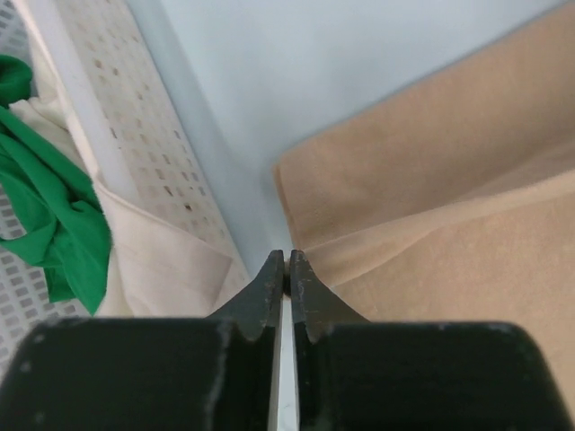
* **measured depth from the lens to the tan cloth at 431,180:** 0.192 metres
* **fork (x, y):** fork not found
